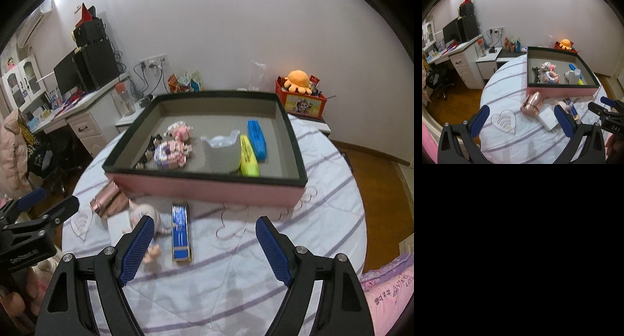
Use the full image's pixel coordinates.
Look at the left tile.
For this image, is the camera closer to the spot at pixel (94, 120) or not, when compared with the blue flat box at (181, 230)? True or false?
false
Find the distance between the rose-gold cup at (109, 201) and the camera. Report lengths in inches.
about 7.8 inches
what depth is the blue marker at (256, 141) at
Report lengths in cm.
about 25.2 centimeters
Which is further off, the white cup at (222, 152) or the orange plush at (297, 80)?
the orange plush
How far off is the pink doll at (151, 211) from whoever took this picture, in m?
about 0.185 meters
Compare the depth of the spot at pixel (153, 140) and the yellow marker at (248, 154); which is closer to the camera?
the yellow marker at (248, 154)
